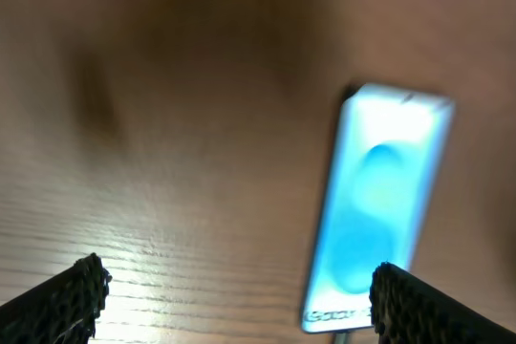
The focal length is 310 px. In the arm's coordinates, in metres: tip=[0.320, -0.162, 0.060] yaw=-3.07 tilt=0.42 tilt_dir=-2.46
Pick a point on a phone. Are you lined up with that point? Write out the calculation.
Phone: pixel (394, 124)
Spot straight below the gripper: (188, 208)
Gap right in the picture ≈ 0.122 m
Gap up in the picture ≈ 0.042 m
Picture right, in the arm's axes = (cos(yaw), sin(yaw)) = (cos(-3.07), sin(-3.07)) = (-0.997, -0.072)
Picture up, in the arm's axes = (-sin(yaw), cos(yaw)) = (0.072, -0.997)
Move = gap right × picture right + gap up × picture up = 0.122 × (-0.997, -0.072) + 0.042 × (0.072, -0.997) = (-0.119, -0.051) m
New position = tip + move = (0.320, -0.162) + (-0.119, -0.051) = (0.201, -0.213) m
Distance to move = √((-0.119)² + (-0.051)²) = 0.129 m
Lined up (within 0.02 m)? 0.129 ≥ 0.02, so no
